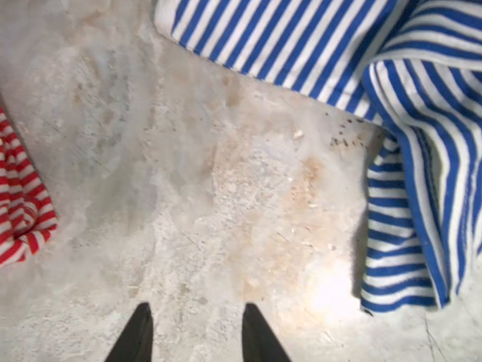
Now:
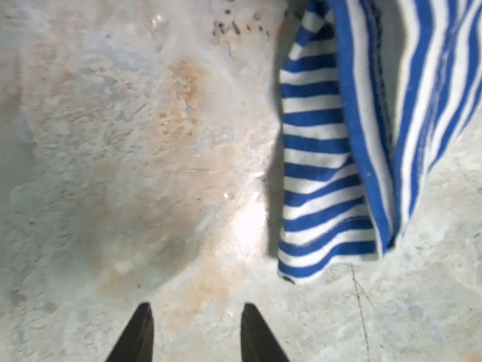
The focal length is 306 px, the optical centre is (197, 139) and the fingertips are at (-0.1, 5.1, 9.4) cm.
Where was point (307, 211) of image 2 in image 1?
[383, 264]
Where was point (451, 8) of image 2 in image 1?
[472, 152]
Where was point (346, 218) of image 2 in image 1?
[415, 276]
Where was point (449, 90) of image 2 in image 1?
out of view
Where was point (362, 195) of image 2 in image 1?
[424, 260]
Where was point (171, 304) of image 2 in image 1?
[283, 318]
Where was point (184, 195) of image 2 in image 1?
[301, 241]
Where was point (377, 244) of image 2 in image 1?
[435, 296]
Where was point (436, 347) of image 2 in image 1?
out of view
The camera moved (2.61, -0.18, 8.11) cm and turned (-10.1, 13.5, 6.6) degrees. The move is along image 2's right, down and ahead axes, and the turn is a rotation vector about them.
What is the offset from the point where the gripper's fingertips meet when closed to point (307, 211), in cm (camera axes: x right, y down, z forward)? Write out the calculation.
Match in image 1: (383, 264)
Lens distortion: small, but non-square pixels can throw off triangulation
Estimated depth ~ 11.5 cm
Right of the camera ~ 4.1 cm
Down from the camera ~ 2.5 cm
Offset = (right, down, depth) - fingertips = (4.1, 2.5, 11.5) - (-0.1, 5.1, 9.4) = (4.2, -2.6, 2.1) cm
Is that point where the fingertips would close? no
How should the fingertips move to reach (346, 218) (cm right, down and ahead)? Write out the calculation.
Match in image 1: (415, 276)
Lens distortion: small, but non-square pixels can throw off triangulation
Estimated depth ~ 11.6 cm
Right of the camera ~ 5.7 cm
Down from the camera ~ 2.8 cm
Offset = (right, down, depth) - fingertips = (5.7, 2.8, 11.6) - (-0.1, 5.1, 9.4) = (5.8, -2.3, 2.2) cm
Is that point where the fingertips would close? no
